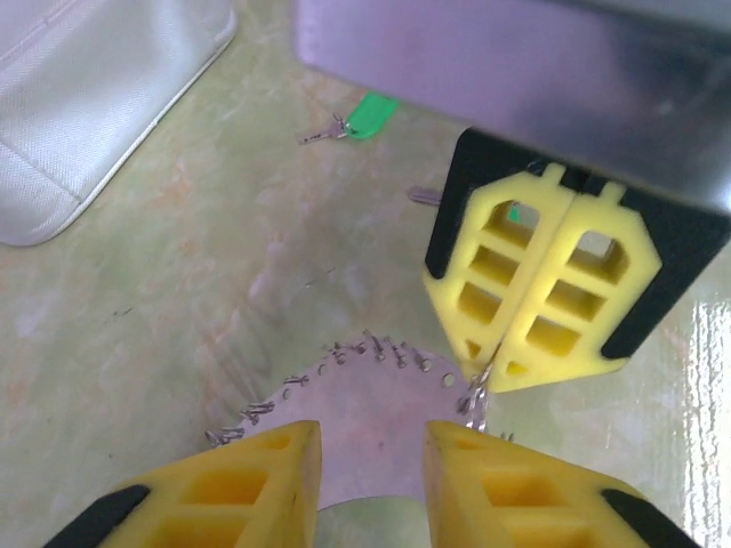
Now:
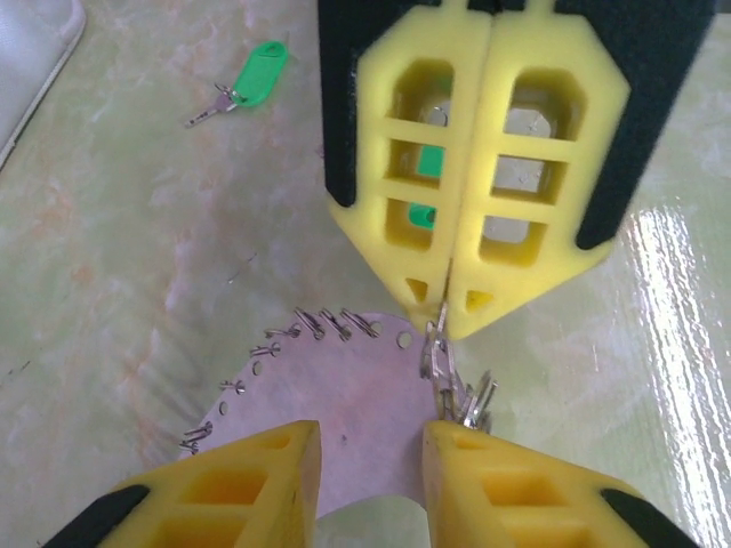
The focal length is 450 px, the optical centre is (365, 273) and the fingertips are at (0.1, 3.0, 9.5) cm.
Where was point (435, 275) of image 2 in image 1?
[488, 343]
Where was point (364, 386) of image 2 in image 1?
[407, 407]
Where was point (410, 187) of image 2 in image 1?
[486, 279]
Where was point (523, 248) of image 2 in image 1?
[560, 344]
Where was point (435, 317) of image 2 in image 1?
[481, 372]
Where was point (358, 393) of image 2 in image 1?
[401, 411]
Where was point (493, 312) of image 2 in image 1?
[526, 381]
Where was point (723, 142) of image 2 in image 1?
out of view
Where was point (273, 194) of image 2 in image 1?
[360, 221]
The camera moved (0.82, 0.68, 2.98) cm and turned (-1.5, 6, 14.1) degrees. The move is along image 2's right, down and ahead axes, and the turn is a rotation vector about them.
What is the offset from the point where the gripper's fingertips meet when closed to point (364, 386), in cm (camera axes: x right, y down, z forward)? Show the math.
Same point in image 1: (407, 407)
Lens distortion: small
Without the rotation = (407, 407) rotated by (1.5, -6, -14.1) degrees = (390, 385)
Disparity in x = 390 − 364 = 26 px
Pixels from centre = 390 − 365 = 25 px
Depth = (focal length × move right − pixels from centre × move ahead) / disparity = (450 × 0.82 − 25 × 2.98) / 26 = (369 − 74.5) / 26 = 294.5 / 26 = 11.3 cm
Right of the camera = (x − centre x) × depth / focal length = (364 − 365) × 11.3 / 450 = 0.0 cm
Down from the camera = (y − centre y) × depth / focal length = (386 − 273) × 11.3 / 450 = 2.8 cm
Offset = (right, down, depth) − fingertips = (0.0, 2.8, 11.3) − (0.1, 3.0, 9.5) = (-0.1, -0.2, 1.8) cm
Would the fingertips close on that exact spot? no
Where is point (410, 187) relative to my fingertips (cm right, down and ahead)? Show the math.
Same point in image 1: (486, 279)
Lens distortion: small
Without the rotation = (486, 279) rotated by (1.5, -6, -14.1) degrees = (434, 244)
Disparity in y = 244 − 187 = 57 px
Pixels from centre = 244 − 273 = -29 px
Depth = (focal length × move down − pixels from centre × move ahead) / disparity = (450 × 0.68 − (-29) × 2.98) / 57 = (306 − (-86.42)) / 57 = 392.42 / 57 = 6.9 cm
Right of the camera = (x − centre x) × depth / focal length = (410 − 365) × 6.9 / 450 = 0.7 cm
Down from the camera = (y − centre y) × depth / focal length = (187 − 273) × 6.9 / 450 = -1.3 cm
Offset = (right, down, depth) − fingertips = (0.7, -1.3, 6.9) − (0.1, 3.0, 9.5) = (0.6, -4.3, -2.6) cm
Would the fingertips close on that exact spot? no
